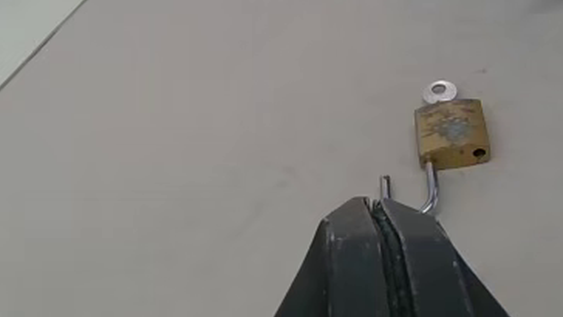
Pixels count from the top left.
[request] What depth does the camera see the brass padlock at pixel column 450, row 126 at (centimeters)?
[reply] 21.1 cm
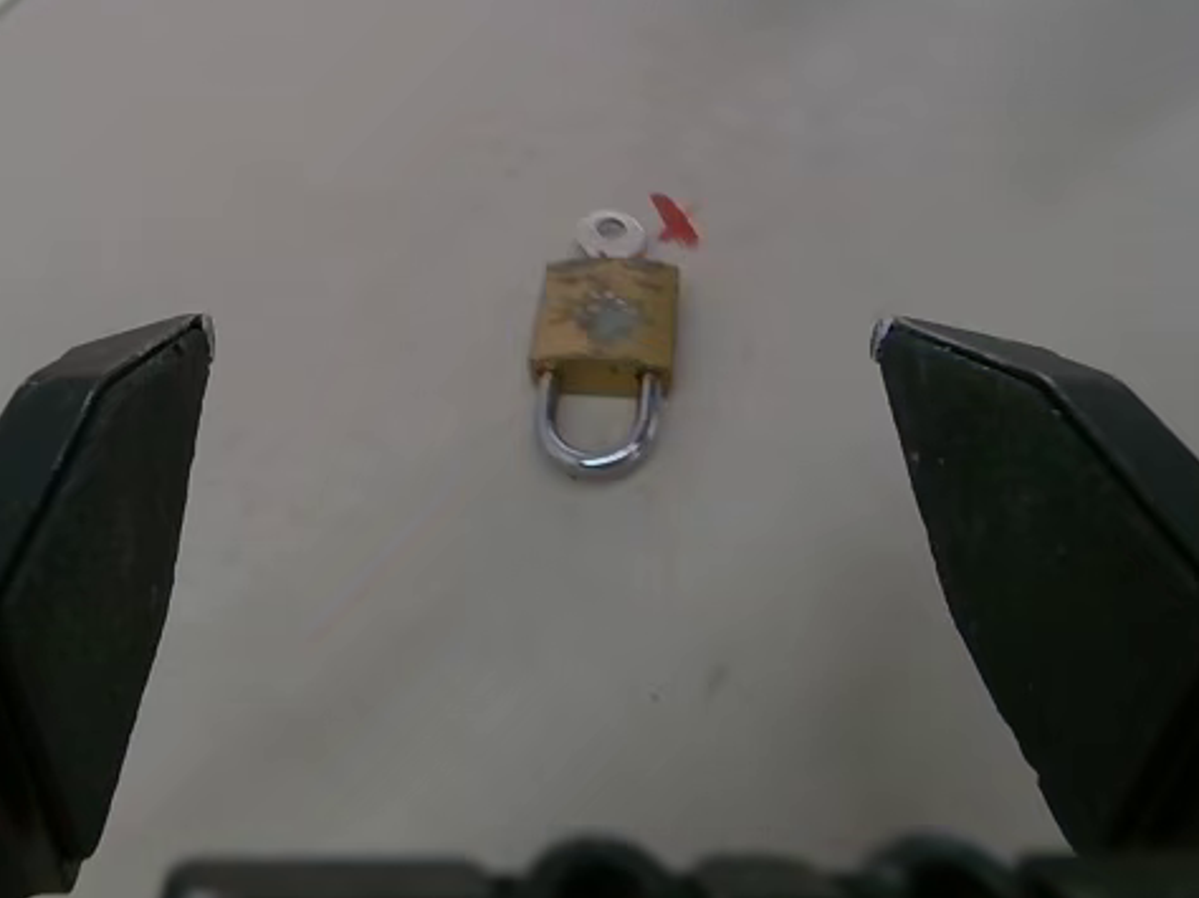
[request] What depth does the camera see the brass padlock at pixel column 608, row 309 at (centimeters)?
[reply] 17.1 cm
